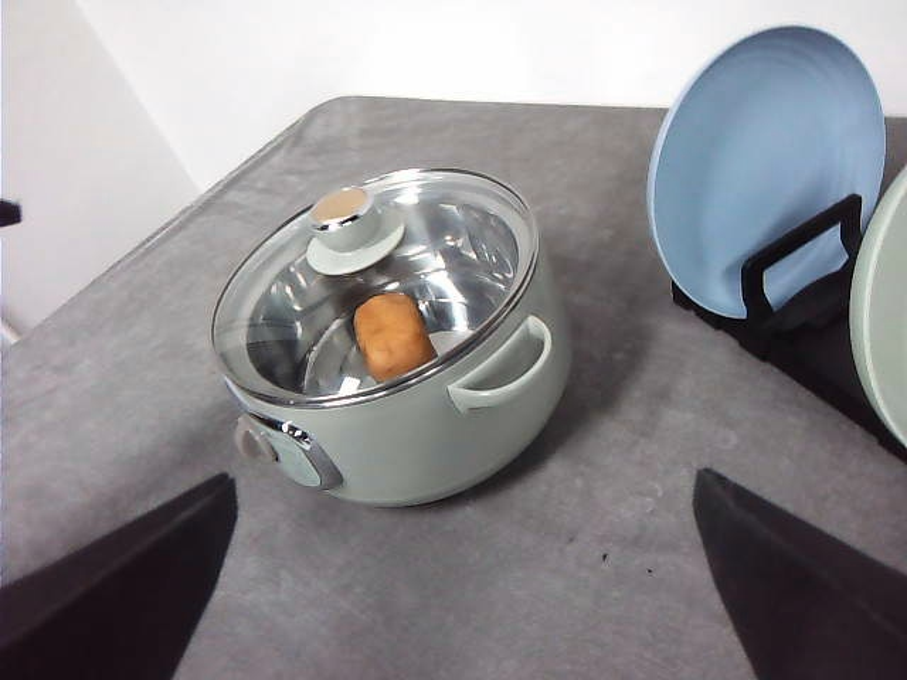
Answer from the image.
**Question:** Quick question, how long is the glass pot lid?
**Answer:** Approx. 23.6 cm

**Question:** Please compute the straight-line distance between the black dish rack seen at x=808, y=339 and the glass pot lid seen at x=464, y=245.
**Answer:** Approx. 26.6 cm

